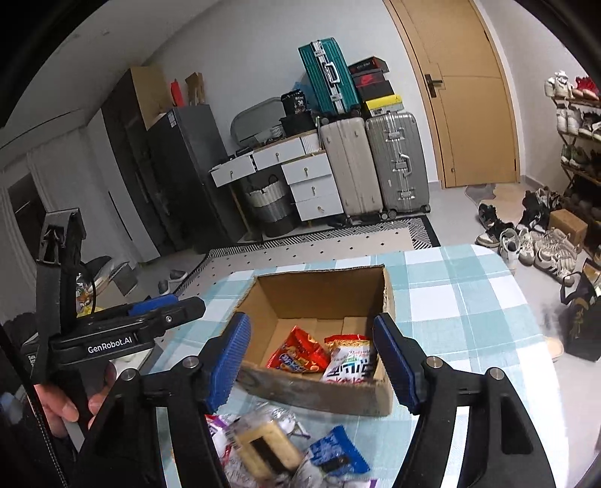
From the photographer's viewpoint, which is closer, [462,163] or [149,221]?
[462,163]

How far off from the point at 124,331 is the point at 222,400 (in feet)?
0.314

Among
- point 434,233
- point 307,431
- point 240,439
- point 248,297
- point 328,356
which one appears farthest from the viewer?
point 434,233

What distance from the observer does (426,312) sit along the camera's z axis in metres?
0.300

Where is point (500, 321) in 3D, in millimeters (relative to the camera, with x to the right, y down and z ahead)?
(260, 85, 229)

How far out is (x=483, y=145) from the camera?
1.473 meters

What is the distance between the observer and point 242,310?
0.974 ft

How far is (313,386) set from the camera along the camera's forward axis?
17.8 centimetres

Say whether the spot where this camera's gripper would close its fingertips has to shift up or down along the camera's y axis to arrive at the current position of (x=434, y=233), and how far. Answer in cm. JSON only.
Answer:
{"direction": "up", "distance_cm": 19.2}

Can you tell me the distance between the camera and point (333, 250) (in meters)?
1.432

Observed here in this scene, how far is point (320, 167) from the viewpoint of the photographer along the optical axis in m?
1.518

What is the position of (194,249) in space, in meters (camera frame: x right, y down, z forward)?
(-1.252, -0.114, 2.247)

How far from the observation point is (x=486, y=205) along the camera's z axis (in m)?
1.103

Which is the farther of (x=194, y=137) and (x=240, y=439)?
(x=194, y=137)

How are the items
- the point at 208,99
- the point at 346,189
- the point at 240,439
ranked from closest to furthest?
the point at 240,439 → the point at 346,189 → the point at 208,99

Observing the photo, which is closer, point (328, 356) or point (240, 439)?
point (240, 439)

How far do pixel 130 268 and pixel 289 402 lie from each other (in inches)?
69.68

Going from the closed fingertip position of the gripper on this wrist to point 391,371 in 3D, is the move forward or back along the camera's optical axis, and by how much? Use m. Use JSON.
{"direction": "back", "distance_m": 0.046}

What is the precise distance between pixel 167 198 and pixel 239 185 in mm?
804

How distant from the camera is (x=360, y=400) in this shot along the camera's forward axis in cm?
17.4

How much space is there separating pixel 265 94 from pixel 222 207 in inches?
43.40

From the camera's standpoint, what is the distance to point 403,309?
1.055 ft

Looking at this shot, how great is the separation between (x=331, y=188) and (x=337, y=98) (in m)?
0.657

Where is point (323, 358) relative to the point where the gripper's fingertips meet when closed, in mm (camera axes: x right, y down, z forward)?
(14, 86, 139)

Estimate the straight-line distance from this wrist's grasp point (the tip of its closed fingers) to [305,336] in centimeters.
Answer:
17.0

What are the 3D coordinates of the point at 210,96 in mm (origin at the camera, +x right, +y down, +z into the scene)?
(-990, -1610, 1689)

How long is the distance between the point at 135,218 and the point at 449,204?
10.704 feet
